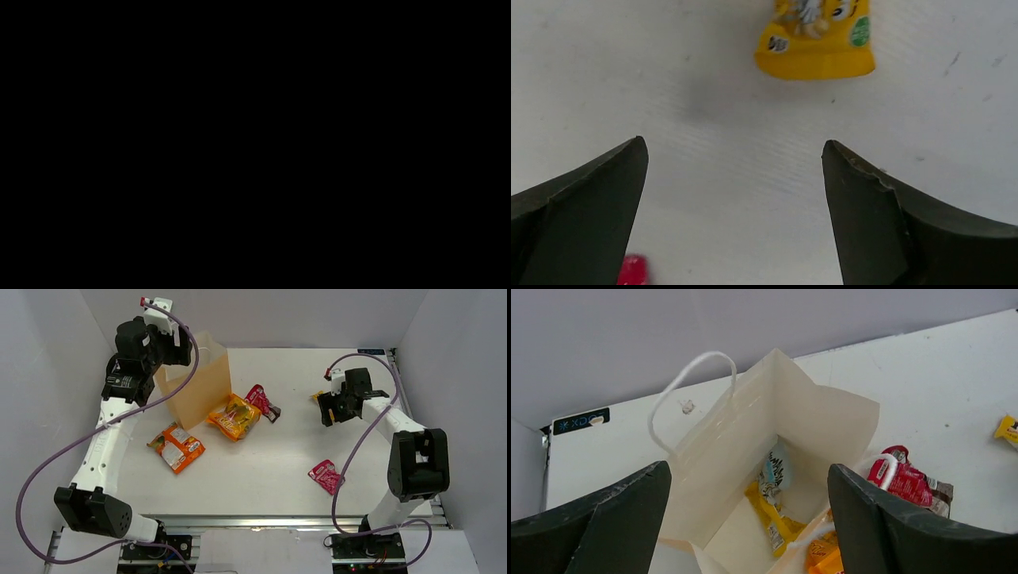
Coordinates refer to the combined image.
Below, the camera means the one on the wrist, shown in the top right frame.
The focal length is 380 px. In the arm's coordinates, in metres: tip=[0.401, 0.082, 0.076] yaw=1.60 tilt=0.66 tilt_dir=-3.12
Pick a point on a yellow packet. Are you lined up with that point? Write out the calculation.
Yellow packet: at (822, 4)
Where the gripper would land if lowered straight down: (738, 111)
Gap right in the image ≈ 0.038 m
Gap up in the image ≈ 0.056 m
Image right, in the arm's axes = (cos(yaw), sin(yaw)) = (cos(1.60), sin(1.60)) = (-0.029, 1.000)
Image up, in the arm's axes = (-sin(yaw), cos(yaw)) = (-1.000, -0.029)
Move = gap right × image right + gap up × image up = 0.038 × (-0.029, 1.000) + 0.056 × (-1.000, -0.029) = (-0.057, 0.036) m
Target = tip + move = (0.401, 0.082) + (-0.057, 0.036) = (0.344, 0.118) m
Distance to move = √((-0.057)² + 0.036²) = 0.067 m
Lined up (within 0.02 m)? 0.067 ≥ 0.02, so no
